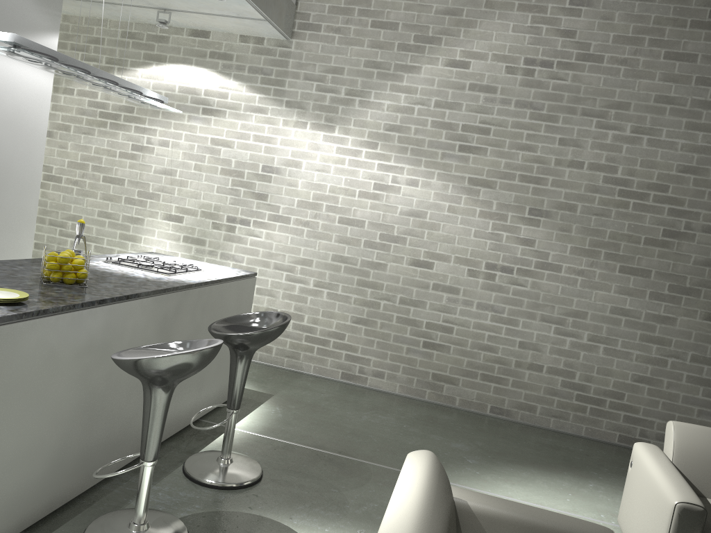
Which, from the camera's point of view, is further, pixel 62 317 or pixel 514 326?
pixel 514 326

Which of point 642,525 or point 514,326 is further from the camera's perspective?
point 514,326

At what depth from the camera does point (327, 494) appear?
11.2 feet

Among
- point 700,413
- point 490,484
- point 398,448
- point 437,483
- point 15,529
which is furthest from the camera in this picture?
point 700,413

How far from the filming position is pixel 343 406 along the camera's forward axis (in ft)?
16.3

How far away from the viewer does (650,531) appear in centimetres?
300

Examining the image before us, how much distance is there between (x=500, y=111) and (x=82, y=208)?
4.13 metres

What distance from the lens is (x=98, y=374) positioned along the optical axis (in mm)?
2907

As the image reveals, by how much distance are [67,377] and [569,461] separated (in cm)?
357

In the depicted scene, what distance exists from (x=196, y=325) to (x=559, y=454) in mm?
2898

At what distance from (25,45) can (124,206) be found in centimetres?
320

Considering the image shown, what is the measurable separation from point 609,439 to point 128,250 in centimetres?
474

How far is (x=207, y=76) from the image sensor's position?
578 centimetres

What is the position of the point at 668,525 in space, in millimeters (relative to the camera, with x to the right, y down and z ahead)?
(1430, 1180, 2808)

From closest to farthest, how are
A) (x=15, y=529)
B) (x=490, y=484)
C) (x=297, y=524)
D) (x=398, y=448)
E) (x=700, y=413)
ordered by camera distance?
1. (x=15, y=529)
2. (x=297, y=524)
3. (x=490, y=484)
4. (x=398, y=448)
5. (x=700, y=413)

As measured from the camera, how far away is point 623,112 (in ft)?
16.5

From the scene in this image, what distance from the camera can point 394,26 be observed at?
17.7ft

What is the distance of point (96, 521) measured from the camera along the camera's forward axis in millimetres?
2712

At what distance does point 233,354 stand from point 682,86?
13.5ft

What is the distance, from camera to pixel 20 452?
8.14 ft

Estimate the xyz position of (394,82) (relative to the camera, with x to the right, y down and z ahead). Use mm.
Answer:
(339, -1622, 5416)

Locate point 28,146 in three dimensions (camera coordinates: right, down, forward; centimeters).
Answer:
(-253, -93, 476)

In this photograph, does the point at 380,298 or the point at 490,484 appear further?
the point at 380,298
